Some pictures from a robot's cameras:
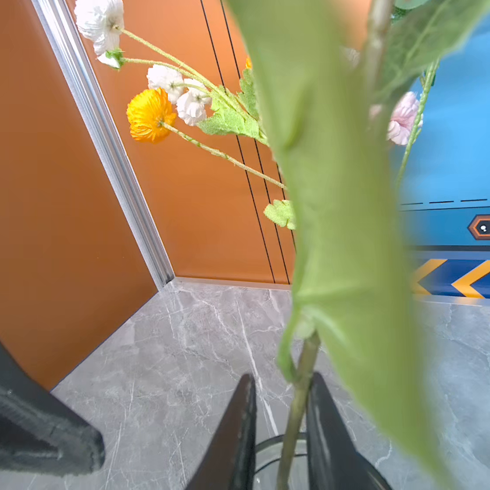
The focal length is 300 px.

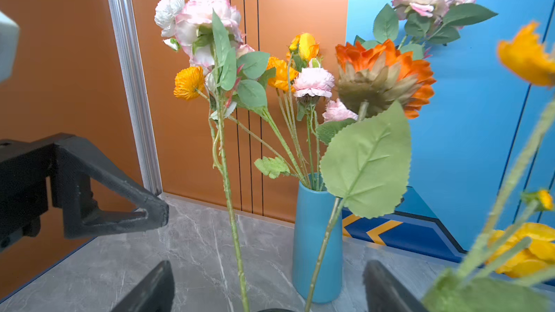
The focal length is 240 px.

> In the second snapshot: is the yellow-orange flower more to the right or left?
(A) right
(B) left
A
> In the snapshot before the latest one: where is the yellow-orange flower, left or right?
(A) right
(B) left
B
